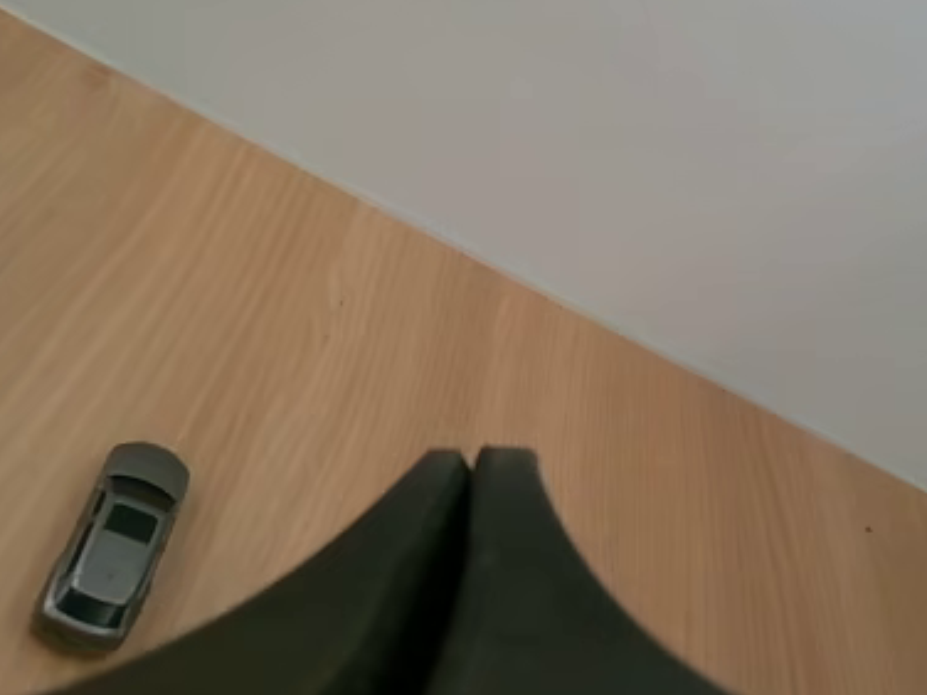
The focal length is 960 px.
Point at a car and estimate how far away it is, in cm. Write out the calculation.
Location: (99, 580)
Endpoints: (69, 646), (164, 449)
Size in the image = sqrt((164 - 69)^2 + (646 - 449)^2) = 219 px
True size ≈ 6.4 cm
Distance = focal length * true size / size in the image = 960 * 6.4 / 219 = 28.1 cm
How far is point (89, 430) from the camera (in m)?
0.31
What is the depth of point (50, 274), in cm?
34.5
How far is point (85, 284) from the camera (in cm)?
35.0
